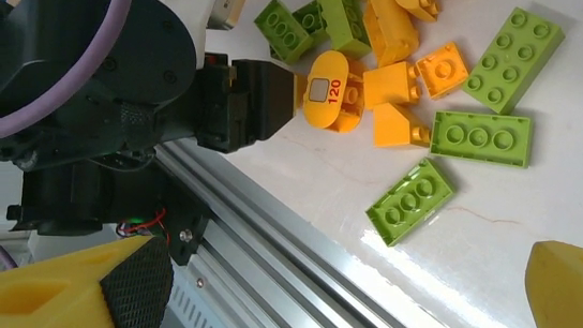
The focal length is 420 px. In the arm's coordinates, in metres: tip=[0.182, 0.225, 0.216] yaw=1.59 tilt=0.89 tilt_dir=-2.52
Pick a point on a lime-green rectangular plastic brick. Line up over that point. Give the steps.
Lime-green rectangular plastic brick: at (422, 190)
Going straight down, the gripper lands at: (538, 225)
Error right in the image ~ -0.073 m
Error up in the image ~ 0.022 m
Image right, in the arm's axes = (cos(yaw), sin(yaw)) = (cos(1.59), sin(1.59)) = (-0.019, 1.000)
Image up, in the arm's axes = (-sin(yaw), cos(yaw)) = (-1.000, -0.019)
Move = error right * image right + error up * image up = -0.073 * (-0.019, 1.000) + 0.022 * (-1.000, -0.019) = (-0.021, -0.073) m
New position = tip + move = (0.182, 0.225) + (-0.021, -0.073) = (0.161, 0.152) m
Length of the move = sqrt((-0.021)**2 + (-0.073)**2) = 0.076 m
Lined up to begin with (within 0.02 m)? 0.076 >= 0.02, so no
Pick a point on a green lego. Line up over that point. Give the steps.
Green lego: at (527, 40)
Going straight down, the gripper lands at: (538, 225)
Error right in the image ~ 0.008 m (as if seen from straight overhead; perspective puts the point's pixel left of the landing spot)
Error up in the image ~ 0.112 m
Image right, in the arm's axes = (cos(yaw), sin(yaw)) = (cos(1.59), sin(1.59)) = (-0.019, 1.000)
Image up, in the arm's axes = (-sin(yaw), cos(yaw)) = (-1.000, -0.019)
Move = error right * image right + error up * image up = 0.008 * (-0.019, 1.000) + 0.112 * (-1.000, -0.019) = (-0.112, 0.006) m
New position = tip + move = (0.182, 0.225) + (-0.112, 0.006) = (0.070, 0.231) m
Length of the move = sqrt((-0.112)**2 + 0.006**2) = 0.112 m
Lined up to begin with (within 0.02 m)? 0.112 >= 0.02, so no
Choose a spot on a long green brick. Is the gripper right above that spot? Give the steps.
Long green brick: at (341, 15)
Going straight down, the gripper lands at: (538, 225)
Error right in the image ~ -0.126 m
Error up in the image ~ 0.160 m
Image right, in the arm's axes = (cos(yaw), sin(yaw)) = (cos(1.59), sin(1.59)) = (-0.019, 1.000)
Image up, in the arm's axes = (-sin(yaw), cos(yaw)) = (-1.000, -0.019)
Move = error right * image right + error up * image up = -0.126 * (-0.019, 1.000) + 0.160 * (-1.000, -0.019) = (-0.158, -0.129) m
New position = tip + move = (0.182, 0.225) + (-0.158, -0.129) = (0.024, 0.096) m
Length of the move = sqrt((-0.158)**2 + (-0.129)**2) = 0.204 m
Lined up (within 0.02 m)? 0.204 >= 0.02, so no
